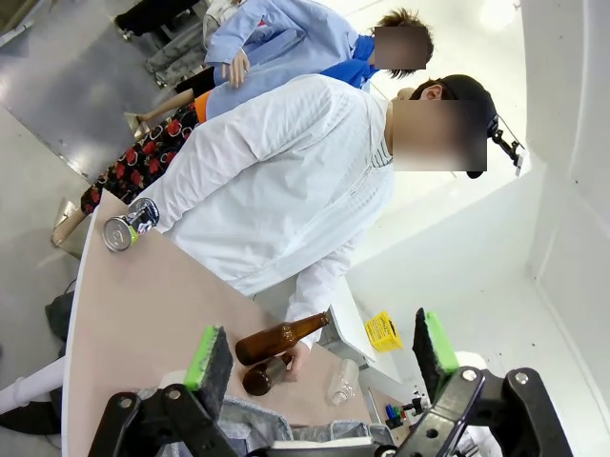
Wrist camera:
Question: Identify whichever of pixel (141, 189) and pixel (519, 37) lies farther from the camera.
Answer: pixel (519, 37)

Question: Identify whichever of pixel (28, 235) and pixel (505, 338) lies farther from the camera.
Answer: pixel (505, 338)

Question: Identify whichever of pixel (98, 403) and pixel (568, 277) lies farther from the camera.
Answer: pixel (568, 277)

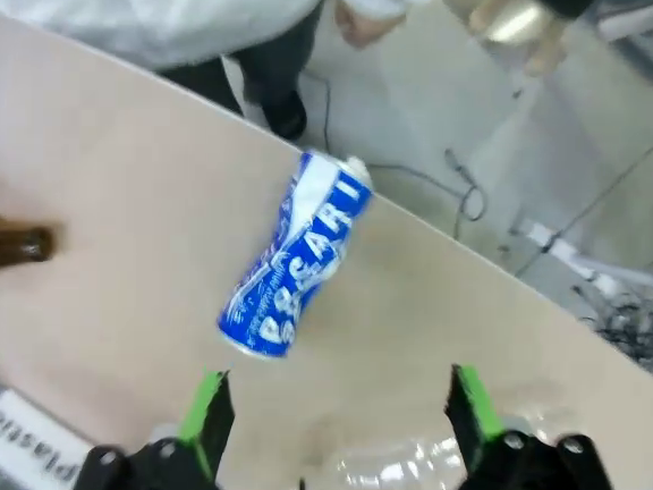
Question: Identify whichever of pixel (561, 242) and pixel (94, 397) lies farther from the camera.
Answer: pixel (561, 242)

Question: Identify whichever of pixel (646, 47) and pixel (440, 470) lies farther from the camera.
Answer: pixel (646, 47)

Question: Identify whichever of pixel (446, 203) and pixel (27, 475) lies farther from the camera.
Answer: pixel (446, 203)

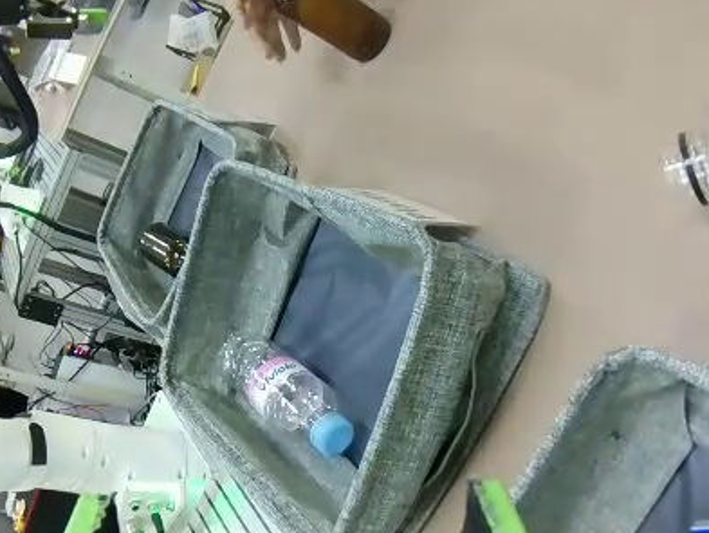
Question: Identify whichever of pixel (435, 521) and pixel (376, 445) lies farther from the camera.
Answer: pixel (435, 521)

Question: Identify whichever of pixel (322, 71) and pixel (80, 246) lies farther from the camera.
Answer: pixel (80, 246)

